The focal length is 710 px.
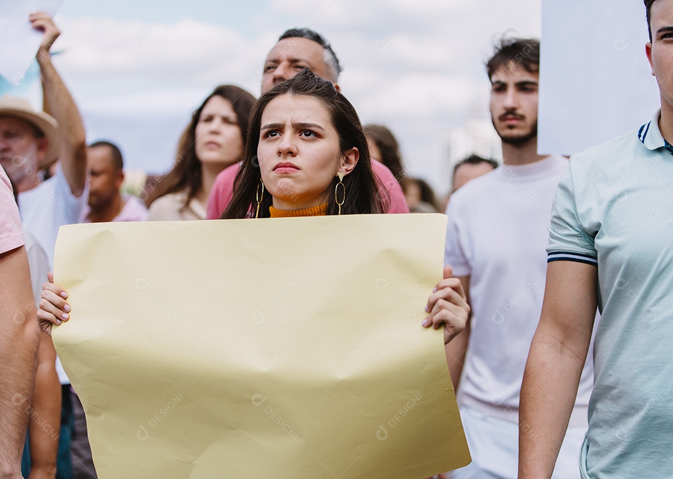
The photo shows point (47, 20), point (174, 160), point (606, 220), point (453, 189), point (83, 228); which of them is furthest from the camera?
point (453, 189)

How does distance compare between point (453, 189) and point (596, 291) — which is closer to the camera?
point (596, 291)

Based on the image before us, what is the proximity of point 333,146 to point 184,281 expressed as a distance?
0.68 m

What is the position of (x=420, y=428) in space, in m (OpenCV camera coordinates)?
(0.23, 0.51, 1.90)

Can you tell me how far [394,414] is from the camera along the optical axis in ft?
6.17

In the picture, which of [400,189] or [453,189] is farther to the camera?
[453,189]

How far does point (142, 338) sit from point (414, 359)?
0.75 metres

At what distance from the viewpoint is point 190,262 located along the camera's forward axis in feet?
6.73

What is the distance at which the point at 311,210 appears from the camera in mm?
2293

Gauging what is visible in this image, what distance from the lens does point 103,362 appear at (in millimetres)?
1970

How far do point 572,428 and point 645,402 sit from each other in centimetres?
135

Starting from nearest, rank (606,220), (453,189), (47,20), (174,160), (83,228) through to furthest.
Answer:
(606,220), (83,228), (47,20), (174,160), (453,189)

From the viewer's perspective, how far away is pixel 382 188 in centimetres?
260

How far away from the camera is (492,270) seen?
3344 millimetres

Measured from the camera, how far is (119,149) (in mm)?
5242

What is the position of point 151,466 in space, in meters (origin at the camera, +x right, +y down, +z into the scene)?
(-0.50, 0.62, 1.92)

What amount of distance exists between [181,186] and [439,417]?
2.83m

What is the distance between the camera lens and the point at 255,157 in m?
2.49

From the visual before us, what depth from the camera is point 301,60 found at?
2977mm

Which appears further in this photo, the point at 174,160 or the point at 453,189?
the point at 453,189

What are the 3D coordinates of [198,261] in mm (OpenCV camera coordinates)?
(-401, 65, 2051)

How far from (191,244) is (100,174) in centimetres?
341

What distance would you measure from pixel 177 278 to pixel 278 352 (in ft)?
1.23
